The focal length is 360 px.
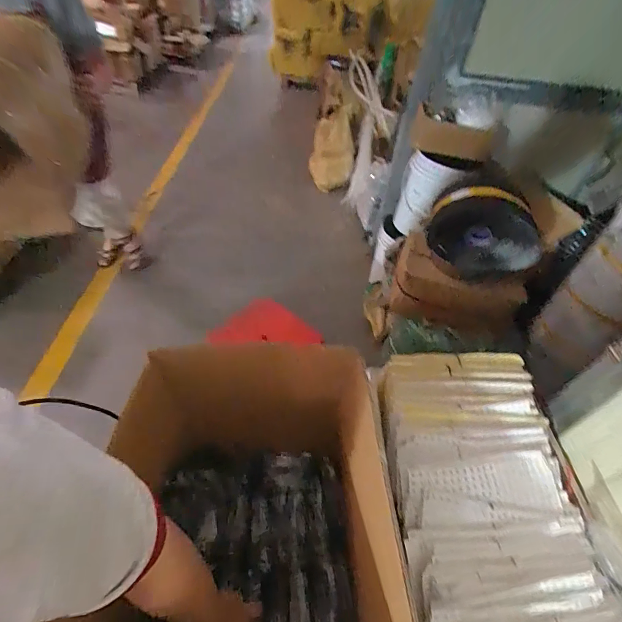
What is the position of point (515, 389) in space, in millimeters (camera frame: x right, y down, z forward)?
(369, 142, 650)

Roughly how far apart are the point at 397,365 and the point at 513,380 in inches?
8.31

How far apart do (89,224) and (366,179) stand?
1.546 metres

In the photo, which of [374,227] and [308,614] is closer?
[308,614]

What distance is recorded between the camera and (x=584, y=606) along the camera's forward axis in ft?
1.487

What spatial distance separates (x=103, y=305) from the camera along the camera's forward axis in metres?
2.164

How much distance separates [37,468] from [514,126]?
1891 mm

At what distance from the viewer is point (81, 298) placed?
2.072 m

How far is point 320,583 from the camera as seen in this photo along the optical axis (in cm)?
64.0

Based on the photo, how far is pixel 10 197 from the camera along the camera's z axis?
44.99 inches

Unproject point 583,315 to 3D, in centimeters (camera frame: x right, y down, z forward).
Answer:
(103.7, 1.8, 137.1)

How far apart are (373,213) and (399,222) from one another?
1.225 ft

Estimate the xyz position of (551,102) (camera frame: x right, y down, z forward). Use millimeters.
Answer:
(938, -816, 1408)

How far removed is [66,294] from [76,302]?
0.220ft

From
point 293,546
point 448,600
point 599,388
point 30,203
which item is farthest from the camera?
point 30,203

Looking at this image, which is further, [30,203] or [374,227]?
[374,227]

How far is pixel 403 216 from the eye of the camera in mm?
1864

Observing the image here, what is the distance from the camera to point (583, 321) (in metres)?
1.374

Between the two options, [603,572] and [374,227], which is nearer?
[603,572]

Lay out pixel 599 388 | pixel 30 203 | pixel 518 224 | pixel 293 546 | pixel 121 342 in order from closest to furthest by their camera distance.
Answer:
pixel 599 388
pixel 293 546
pixel 518 224
pixel 30 203
pixel 121 342

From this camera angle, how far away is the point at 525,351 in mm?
1531

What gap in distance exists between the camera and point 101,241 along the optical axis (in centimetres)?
196.9

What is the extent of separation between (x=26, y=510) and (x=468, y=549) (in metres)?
0.526
